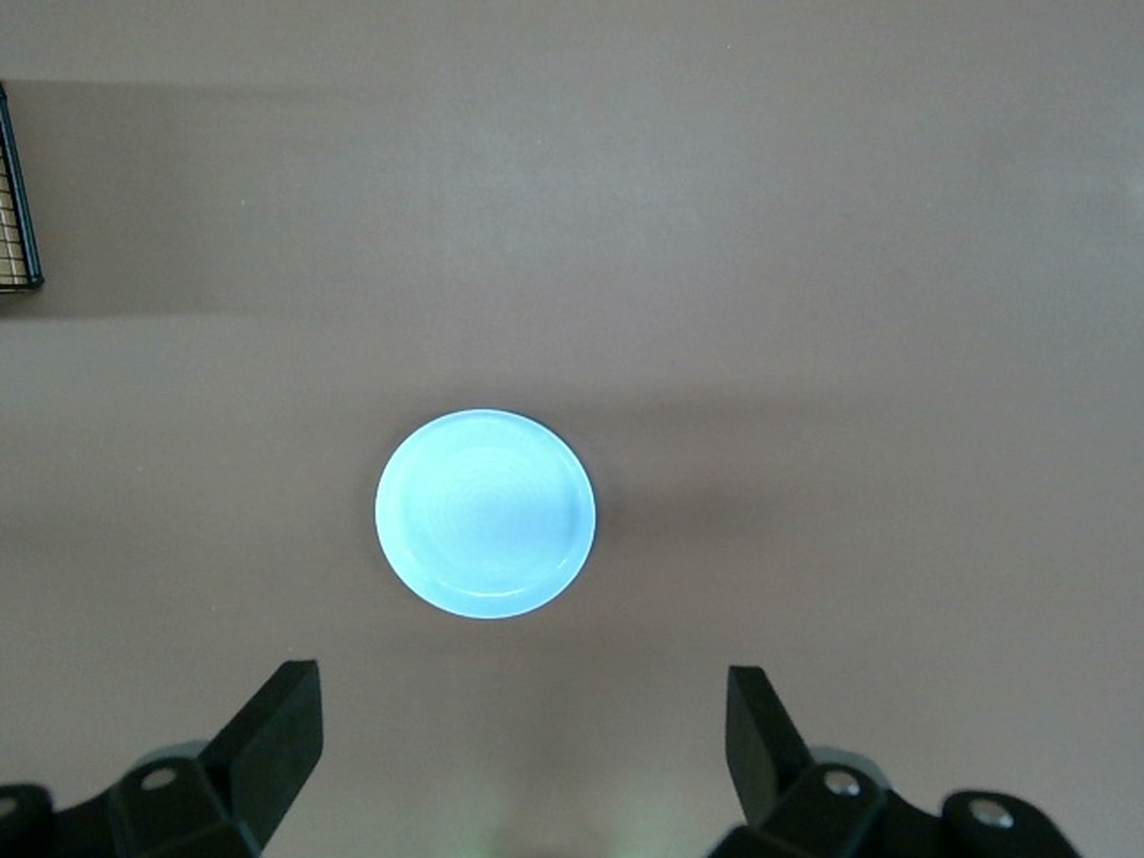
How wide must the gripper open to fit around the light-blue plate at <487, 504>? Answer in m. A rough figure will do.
0.19
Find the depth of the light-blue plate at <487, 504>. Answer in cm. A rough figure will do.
60
